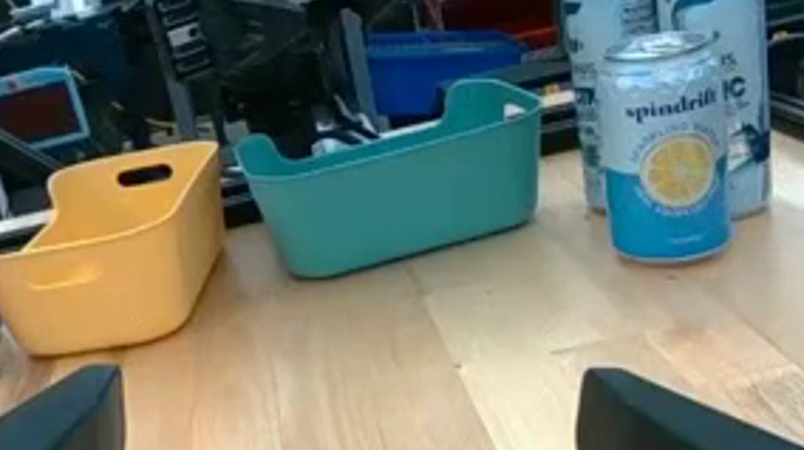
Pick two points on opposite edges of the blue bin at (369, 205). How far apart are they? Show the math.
Actual size: about 18.5 cm
Edge pixels: (265, 213), (538, 141)
Apparent size = sqrt((538 - 265)^2 + (213 - 141)^2) = 282 px
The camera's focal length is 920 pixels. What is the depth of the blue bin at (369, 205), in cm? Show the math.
Depth = focal length * actual size / apparent size = 920 * 18.5 / 282 = 60.4 cm
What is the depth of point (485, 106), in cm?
68.0
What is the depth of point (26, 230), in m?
0.821
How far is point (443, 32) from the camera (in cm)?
332.6
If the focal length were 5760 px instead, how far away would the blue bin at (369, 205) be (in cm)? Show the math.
Depth = focal length * actual size / apparent size = 5760 * 18.5 / 282 = 377.9 cm
